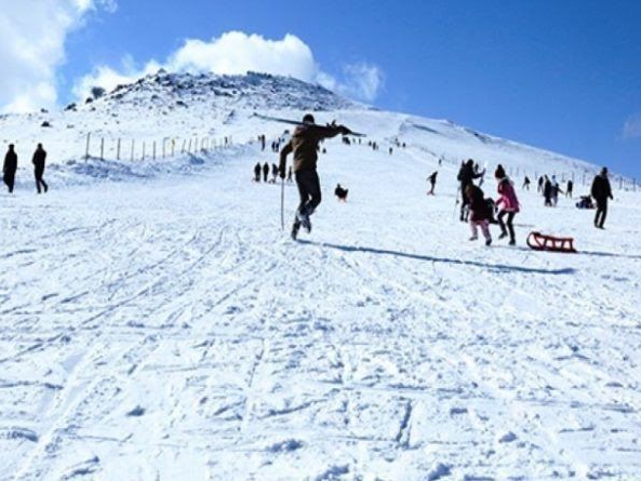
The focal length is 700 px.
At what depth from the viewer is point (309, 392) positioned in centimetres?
389

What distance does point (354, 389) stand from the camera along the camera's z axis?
396cm

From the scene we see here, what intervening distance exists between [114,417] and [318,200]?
25.6 ft

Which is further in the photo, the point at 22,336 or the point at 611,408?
the point at 22,336

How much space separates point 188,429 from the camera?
3360mm

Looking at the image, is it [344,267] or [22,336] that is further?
[344,267]

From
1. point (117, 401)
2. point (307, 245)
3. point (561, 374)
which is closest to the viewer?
point (117, 401)

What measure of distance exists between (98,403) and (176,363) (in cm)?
77

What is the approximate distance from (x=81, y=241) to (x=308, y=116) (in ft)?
12.5

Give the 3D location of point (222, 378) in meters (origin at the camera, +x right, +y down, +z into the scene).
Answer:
(-0.57, 0.81, 4.11)

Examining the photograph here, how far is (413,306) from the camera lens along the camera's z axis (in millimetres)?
6537

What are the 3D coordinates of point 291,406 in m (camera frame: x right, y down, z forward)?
(-0.15, 0.87, 3.67)

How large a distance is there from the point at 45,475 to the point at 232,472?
0.74 meters

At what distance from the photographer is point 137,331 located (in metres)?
5.19

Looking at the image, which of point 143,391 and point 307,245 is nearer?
point 143,391

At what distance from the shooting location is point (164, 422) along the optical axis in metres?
3.45

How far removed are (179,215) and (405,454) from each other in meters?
12.9

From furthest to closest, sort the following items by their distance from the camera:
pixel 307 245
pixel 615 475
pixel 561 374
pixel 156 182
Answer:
pixel 156 182
pixel 307 245
pixel 561 374
pixel 615 475

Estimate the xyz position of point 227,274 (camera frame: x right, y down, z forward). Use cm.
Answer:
(-105, 38, 799)

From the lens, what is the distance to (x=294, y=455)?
3.09m

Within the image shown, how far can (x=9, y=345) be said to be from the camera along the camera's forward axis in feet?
15.5

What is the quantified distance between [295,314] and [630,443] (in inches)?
125

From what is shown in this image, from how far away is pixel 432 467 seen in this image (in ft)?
9.77
